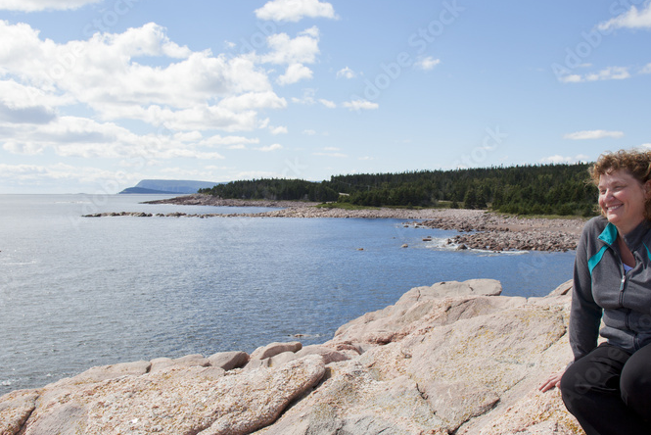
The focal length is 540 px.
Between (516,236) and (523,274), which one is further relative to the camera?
(516,236)

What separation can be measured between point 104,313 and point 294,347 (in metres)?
16.2

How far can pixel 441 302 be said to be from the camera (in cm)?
1263

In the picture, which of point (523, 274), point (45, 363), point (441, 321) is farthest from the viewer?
point (523, 274)

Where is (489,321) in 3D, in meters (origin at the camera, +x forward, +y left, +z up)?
(8.55, -2.65, -1.68)

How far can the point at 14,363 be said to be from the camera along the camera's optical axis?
65.0ft

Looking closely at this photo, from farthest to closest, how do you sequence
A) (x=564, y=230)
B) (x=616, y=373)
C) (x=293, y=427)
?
(x=564, y=230) → (x=293, y=427) → (x=616, y=373)

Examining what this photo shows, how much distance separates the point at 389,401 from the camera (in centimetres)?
705

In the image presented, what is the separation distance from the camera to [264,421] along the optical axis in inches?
280

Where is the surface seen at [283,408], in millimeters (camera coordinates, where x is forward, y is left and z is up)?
(7324, 567, -2595)

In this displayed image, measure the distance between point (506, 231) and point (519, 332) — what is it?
242 feet

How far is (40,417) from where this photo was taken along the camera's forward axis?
8538 millimetres

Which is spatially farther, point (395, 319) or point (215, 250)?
point (215, 250)

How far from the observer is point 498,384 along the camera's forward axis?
6.88 metres

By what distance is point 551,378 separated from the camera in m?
5.44

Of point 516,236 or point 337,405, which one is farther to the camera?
point 516,236

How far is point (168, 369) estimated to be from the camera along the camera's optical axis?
9.91 metres

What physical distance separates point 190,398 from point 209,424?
897 millimetres

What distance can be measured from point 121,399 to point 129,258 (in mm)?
44279

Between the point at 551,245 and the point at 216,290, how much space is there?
134 ft

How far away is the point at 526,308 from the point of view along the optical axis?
876cm

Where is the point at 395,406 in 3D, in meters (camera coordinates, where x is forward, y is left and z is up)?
(6.92, -0.92, -2.44)

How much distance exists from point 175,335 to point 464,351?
1790 centimetres
